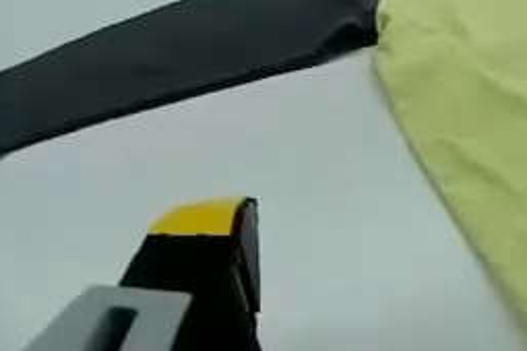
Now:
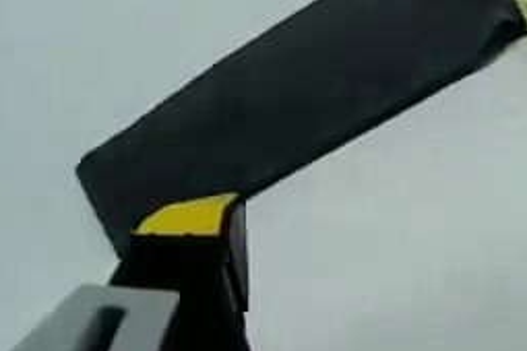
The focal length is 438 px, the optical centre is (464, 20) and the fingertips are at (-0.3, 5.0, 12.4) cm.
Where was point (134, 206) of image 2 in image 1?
[7, 129]
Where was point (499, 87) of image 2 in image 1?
[324, 84]
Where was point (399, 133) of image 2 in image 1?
[219, 108]
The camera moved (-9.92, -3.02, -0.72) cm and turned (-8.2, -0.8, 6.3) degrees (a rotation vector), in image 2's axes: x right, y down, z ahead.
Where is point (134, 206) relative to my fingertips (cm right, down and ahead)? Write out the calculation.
Match in image 1: (7, 129)
Lens distortion: too large to triangulate
Depth by eye ≈ 16.8 cm
Right of the camera ≈ -17.7 cm
Down from the camera ≈ 10.0 cm
From the fingertips = (right, down, depth) − fingertips = (-17.7, 10.0, 16.8) − (-0.3, 5.0, 12.4) = (-17.4, 5.0, 4.4) cm
Between the fingers? no
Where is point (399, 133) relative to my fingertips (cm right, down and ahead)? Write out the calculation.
Match in image 1: (219, 108)
Lens distortion: too large to triangulate
Depth by eye ≈ 22.9 cm
Right of the camera ≈ -3.5 cm
Down from the camera ≈ 6.1 cm
From the fingertips = (right, down, depth) − fingertips = (-3.5, 6.1, 22.9) − (-0.3, 5.0, 12.4) = (-3.2, 1.1, 10.5) cm
Between the fingers? no
